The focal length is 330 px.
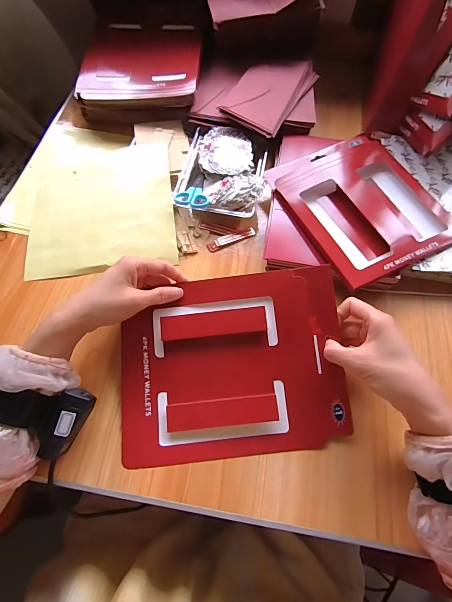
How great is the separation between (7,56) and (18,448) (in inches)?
35.74

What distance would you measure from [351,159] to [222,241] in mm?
247

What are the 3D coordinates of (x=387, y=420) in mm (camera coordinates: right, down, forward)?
(188, 139, 378)

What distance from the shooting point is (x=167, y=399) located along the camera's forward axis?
1.242ft

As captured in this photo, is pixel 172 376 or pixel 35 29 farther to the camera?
pixel 35 29

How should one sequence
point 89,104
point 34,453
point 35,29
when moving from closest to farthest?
point 34,453
point 89,104
point 35,29

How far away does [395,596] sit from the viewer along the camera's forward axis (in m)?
0.829

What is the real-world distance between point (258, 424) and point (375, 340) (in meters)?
0.155

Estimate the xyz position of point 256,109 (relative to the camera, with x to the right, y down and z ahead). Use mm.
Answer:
(49, -310, 526)

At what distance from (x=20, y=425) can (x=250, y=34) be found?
678 millimetres

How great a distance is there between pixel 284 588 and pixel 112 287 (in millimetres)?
457

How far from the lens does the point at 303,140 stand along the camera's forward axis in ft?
1.808

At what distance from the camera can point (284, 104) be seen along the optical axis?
0.539 m

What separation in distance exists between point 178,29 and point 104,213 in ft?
1.278

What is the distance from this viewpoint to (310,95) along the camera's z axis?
565 mm

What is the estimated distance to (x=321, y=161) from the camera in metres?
0.516

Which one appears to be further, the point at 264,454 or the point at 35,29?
the point at 35,29

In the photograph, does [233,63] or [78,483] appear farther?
[233,63]

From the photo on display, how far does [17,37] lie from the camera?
757 millimetres

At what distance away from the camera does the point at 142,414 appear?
1.223 ft

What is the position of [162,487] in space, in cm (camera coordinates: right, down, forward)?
(-6.8, 19.7, 34.5)

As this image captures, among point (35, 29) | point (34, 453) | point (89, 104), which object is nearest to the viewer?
point (34, 453)

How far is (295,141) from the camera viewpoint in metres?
0.548
